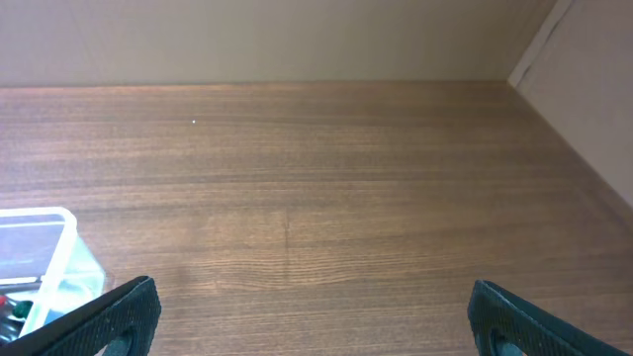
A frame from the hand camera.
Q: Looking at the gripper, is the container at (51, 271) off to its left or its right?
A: left
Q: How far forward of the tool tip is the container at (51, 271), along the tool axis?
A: 10.9 cm
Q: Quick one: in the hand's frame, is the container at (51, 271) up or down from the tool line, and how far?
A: down 8.7 cm
